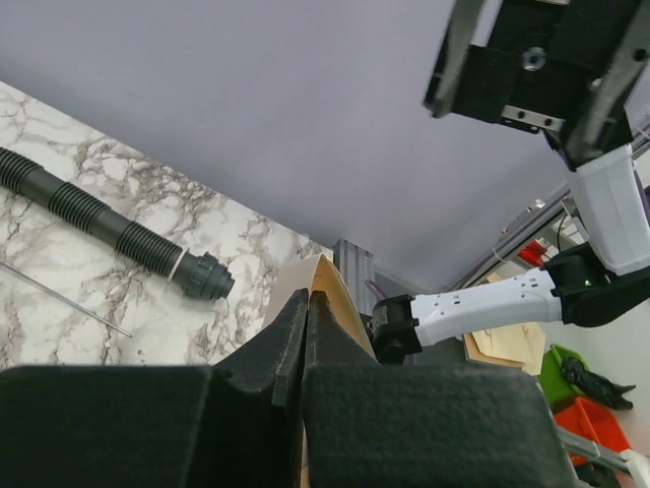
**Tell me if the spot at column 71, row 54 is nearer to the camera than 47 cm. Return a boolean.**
False

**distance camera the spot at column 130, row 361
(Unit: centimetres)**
About 47.5 cm from the camera.

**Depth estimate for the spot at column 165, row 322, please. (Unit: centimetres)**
About 53.1 cm.

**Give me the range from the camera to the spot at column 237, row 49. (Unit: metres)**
About 0.643 m from the camera.

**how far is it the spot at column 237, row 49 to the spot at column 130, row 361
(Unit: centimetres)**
Best guess: 49.7 cm.

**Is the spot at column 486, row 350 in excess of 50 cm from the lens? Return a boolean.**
True

